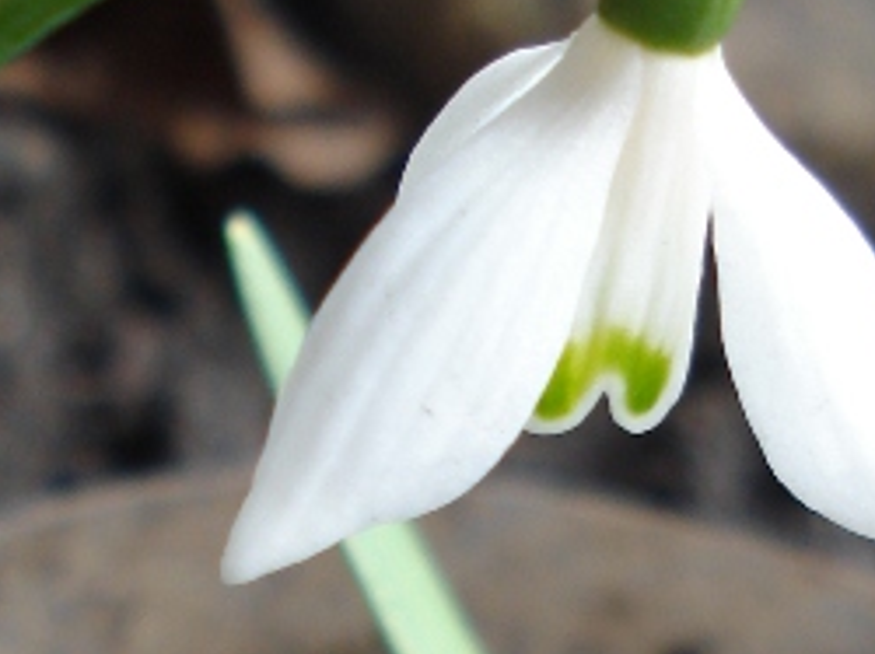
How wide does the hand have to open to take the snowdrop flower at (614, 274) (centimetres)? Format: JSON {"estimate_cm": 2.4}
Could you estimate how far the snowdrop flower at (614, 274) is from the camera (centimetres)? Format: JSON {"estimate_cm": 12.8}
